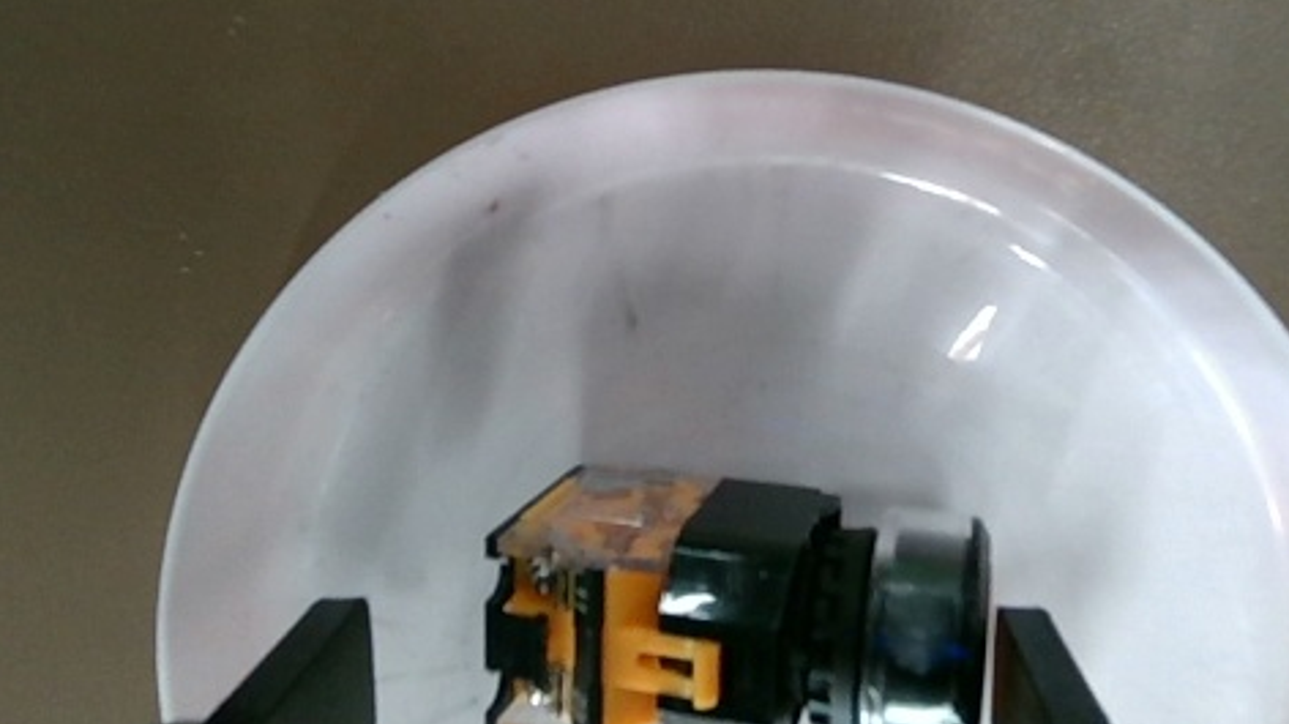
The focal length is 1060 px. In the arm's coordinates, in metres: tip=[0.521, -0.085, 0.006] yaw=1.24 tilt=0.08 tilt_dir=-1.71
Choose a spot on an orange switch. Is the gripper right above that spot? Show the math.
Orange switch: pixel (716, 637)
Where the gripper would land: (693, 632)
Offset right in the image ≈ 0.007 m
Offset up in the image ≈ 0.012 m
Image right, in the arm's axes = (cos(yaw), sin(yaw)) = (cos(1.24), sin(1.24)) = (0.325, 0.946)
Image up, in the arm's axes = (-sin(yaw), cos(yaw)) = (-0.946, 0.325)
Move = offset right × image right + offset up × image up = 0.007 × (0.325, 0.946) + 0.012 × (-0.946, 0.325) = (-0.009, 0.011) m
Target = tip + move = (0.521, -0.085) + (-0.009, 0.011) = (0.512, -0.074) m
Distance to move = √((-0.009)² + 0.011²) = 0.014 m
Lined up (within 0.02 m)? 0.014 < 0.02, so yes
